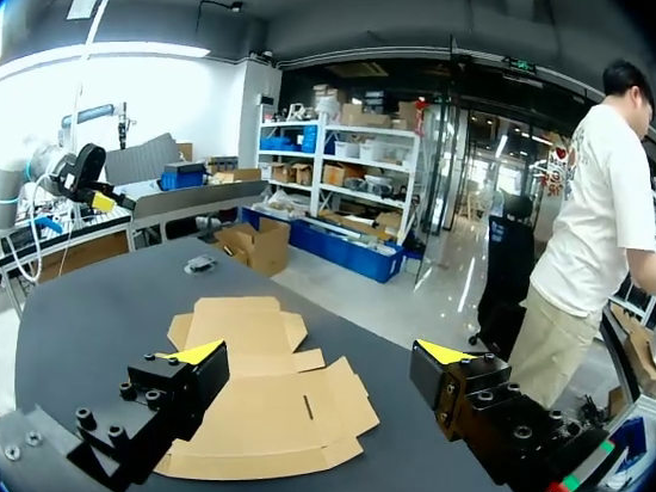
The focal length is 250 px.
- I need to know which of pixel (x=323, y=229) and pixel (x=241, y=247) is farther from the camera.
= pixel (x=323, y=229)
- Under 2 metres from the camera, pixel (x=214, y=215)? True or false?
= false
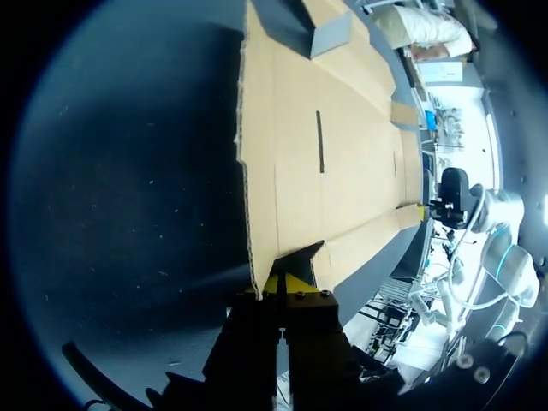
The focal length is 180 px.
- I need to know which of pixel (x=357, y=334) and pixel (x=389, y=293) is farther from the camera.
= pixel (x=357, y=334)
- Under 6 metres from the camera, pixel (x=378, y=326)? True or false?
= true
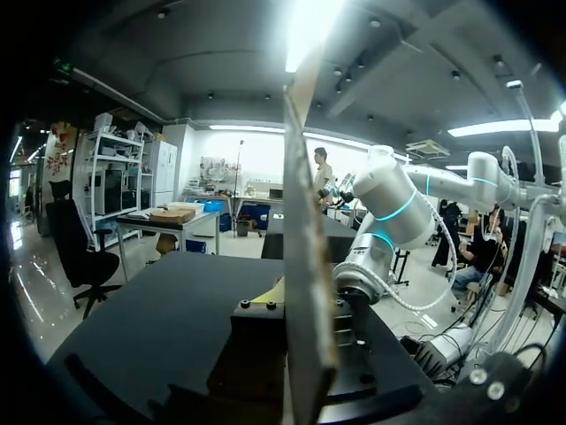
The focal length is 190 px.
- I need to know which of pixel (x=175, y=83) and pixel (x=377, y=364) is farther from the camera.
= pixel (x=175, y=83)
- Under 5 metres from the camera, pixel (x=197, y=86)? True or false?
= true
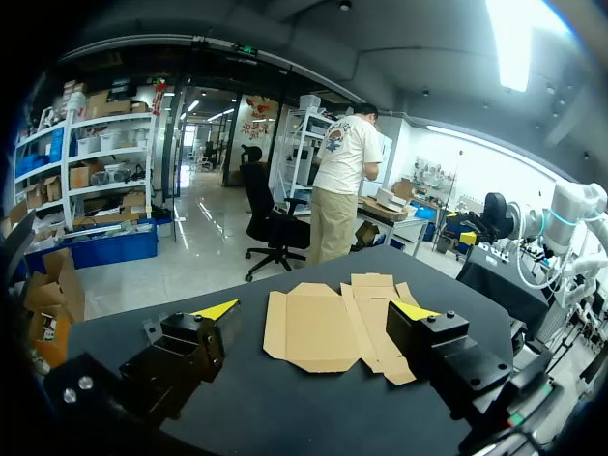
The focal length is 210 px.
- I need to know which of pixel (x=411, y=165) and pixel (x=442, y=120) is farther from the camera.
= pixel (x=411, y=165)
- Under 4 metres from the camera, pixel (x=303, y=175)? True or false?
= true
